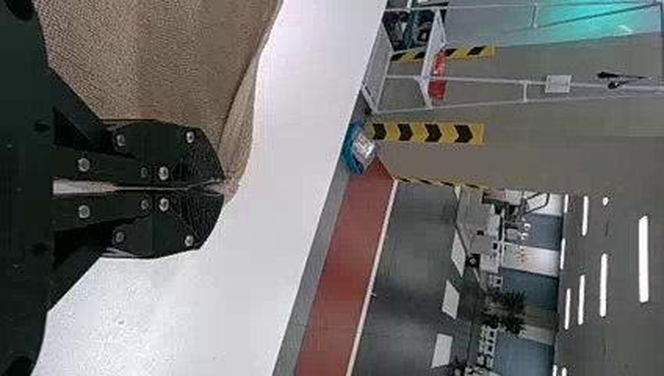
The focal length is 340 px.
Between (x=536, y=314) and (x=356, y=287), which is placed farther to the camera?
(x=536, y=314)

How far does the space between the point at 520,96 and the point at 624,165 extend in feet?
2.239

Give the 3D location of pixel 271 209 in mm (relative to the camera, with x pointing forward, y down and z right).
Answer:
(383, 25, -74)

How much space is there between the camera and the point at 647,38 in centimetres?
184.1

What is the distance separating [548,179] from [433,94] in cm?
99.4

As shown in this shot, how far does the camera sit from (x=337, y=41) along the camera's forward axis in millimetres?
472

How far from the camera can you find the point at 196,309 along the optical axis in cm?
30.5

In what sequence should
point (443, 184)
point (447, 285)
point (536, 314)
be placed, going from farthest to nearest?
1. point (536, 314)
2. point (447, 285)
3. point (443, 184)

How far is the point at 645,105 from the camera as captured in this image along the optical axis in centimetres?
170.5

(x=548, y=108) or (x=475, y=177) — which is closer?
(x=548, y=108)

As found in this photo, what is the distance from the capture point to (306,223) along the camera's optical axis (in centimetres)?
44.9

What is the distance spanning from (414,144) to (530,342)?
13379 mm

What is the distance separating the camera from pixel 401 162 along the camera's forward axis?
8.668 ft

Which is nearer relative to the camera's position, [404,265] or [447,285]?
[404,265]

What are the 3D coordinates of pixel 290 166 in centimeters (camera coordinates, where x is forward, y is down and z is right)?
(40.8, -2.4, -5.6)

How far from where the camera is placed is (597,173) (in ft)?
6.689

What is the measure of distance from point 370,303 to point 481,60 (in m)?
2.126

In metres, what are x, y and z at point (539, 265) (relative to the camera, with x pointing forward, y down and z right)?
(12.689, 2.968, 7.607)

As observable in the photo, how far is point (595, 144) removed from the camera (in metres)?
1.806

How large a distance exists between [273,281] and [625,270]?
7.396 m

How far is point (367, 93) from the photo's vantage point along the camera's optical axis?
223.2cm

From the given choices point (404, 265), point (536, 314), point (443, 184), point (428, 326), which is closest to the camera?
point (443, 184)

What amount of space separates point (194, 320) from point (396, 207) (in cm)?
314.4
